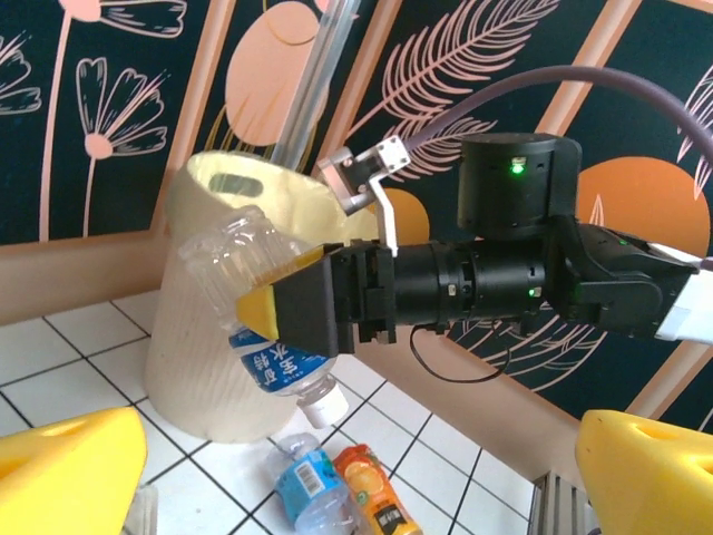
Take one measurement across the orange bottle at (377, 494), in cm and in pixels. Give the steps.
Actual size ≈ 4.3 cm
Edge pixels: (359, 506), (391, 487)
Size in the image = √((391 − 359)² + (506 − 487)²) = 37 px
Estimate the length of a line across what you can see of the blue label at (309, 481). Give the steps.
Actual size ≈ 6.3 cm
Edge pixels: (283, 502), (331, 465)
Size in the image = √((331 − 283)² + (502 − 465)²) = 61 px
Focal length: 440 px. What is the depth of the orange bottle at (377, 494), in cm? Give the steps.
Distance = focal length × actual size ÷ size in the image = 440 × 4.3 ÷ 37 = 51.1 cm
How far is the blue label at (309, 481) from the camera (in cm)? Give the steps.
Distance = focal length × actual size ÷ size in the image = 440 × 6.3 ÷ 61 = 45.4 cm
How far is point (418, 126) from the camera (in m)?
0.793
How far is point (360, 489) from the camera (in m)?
0.510
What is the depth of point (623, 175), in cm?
67.1
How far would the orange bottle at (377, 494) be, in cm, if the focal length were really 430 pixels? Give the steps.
Distance = focal length × actual size ÷ size in the image = 430 × 4.3 ÷ 37 = 50.0 cm
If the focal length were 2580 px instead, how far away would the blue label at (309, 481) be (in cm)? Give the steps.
Distance = focal length × actual size ÷ size in the image = 2580 × 6.3 ÷ 61 = 266.5 cm
